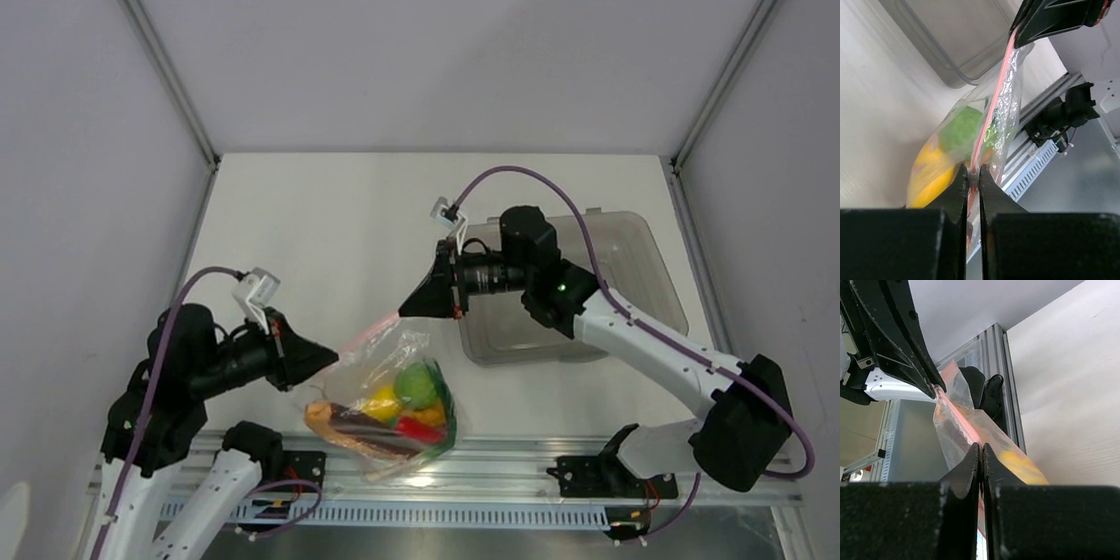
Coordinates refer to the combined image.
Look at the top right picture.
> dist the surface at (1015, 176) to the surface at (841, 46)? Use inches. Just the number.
16.7
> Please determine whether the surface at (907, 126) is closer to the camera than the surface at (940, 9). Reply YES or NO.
YES
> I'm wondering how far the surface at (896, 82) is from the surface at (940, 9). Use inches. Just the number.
8.8
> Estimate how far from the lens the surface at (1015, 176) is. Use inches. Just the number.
20.7
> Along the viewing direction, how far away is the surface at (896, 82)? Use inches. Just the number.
16.6
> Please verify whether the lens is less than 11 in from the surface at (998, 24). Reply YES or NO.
NO
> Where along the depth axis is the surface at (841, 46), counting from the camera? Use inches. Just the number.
14.9
